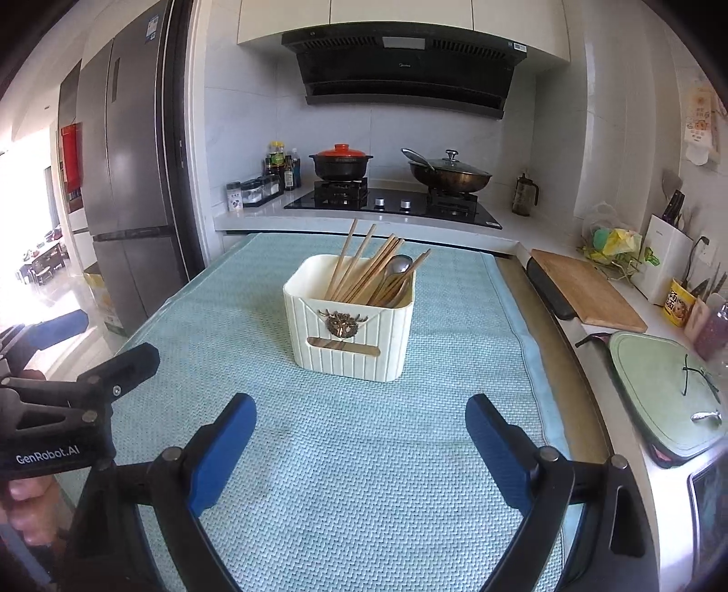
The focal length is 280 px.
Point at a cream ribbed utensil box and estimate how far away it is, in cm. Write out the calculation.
Position in the image: (370, 348)
Opposite edges: (285, 306), (409, 327)
Size in pixels = sqrt((409 - 285)^2 + (327 - 306)^2) = 126 px
True size ≈ 15.3 cm
Distance from the camera = focal length * true size / size in pixels = 280 * 15.3 / 126 = 34.0 cm
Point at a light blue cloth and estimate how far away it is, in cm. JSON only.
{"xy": [357, 484], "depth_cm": 26.1}
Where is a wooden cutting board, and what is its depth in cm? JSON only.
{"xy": [597, 305], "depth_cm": 41.1}
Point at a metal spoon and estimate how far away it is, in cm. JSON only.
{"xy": [398, 264], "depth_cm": 39.8}
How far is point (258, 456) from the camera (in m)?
0.278
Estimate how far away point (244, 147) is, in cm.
93.3
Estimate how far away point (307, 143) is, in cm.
117.3
